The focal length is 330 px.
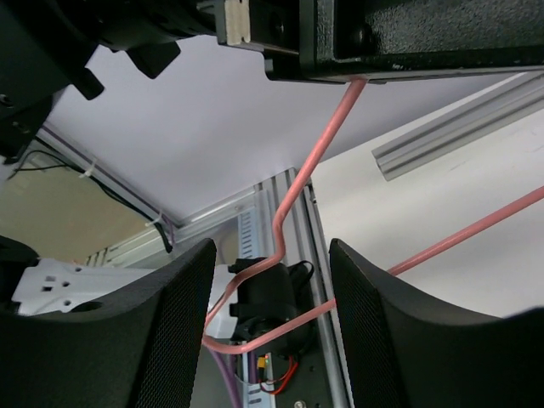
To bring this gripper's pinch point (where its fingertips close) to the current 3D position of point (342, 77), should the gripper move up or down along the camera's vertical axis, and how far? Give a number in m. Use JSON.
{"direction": "up", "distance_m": 0.053}

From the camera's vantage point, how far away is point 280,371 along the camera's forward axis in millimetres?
419

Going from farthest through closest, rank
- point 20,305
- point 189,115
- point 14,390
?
point 189,115 > point 20,305 > point 14,390

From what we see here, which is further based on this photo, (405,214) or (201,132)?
(201,132)

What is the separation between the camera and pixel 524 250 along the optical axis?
0.366 meters

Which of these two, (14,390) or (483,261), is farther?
(483,261)

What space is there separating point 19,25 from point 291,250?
0.448 m

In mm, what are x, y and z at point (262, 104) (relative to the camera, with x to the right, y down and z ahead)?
(-22, -163, 534)

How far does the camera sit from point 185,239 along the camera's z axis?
0.683 m

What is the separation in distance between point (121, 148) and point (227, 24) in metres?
0.556

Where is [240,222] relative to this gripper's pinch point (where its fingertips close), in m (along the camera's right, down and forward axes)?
(-0.066, 0.013, 0.478)

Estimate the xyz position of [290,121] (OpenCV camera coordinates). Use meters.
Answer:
(0.025, -0.144, 0.563)

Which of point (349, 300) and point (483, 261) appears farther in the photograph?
point (483, 261)

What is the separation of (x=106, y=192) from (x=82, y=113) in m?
0.153

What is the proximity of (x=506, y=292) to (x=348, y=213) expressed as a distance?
228 millimetres

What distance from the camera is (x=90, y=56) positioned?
15.5 centimetres

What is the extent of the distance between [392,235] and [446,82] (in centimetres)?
27.2

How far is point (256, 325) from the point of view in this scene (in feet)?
1.094

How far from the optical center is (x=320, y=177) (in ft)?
1.943

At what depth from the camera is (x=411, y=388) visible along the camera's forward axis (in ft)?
0.216

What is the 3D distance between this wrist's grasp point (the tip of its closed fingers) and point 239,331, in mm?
223

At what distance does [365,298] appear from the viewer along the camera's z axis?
0.307 feet

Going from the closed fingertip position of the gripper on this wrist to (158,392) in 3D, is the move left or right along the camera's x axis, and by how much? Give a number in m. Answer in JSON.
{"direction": "left", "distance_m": 0.028}

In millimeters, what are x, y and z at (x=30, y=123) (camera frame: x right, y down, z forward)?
(-125, -42, 167)

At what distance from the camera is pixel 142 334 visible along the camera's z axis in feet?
0.231

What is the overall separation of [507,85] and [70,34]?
53.5 centimetres

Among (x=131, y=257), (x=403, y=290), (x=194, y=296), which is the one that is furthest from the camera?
(x=131, y=257)
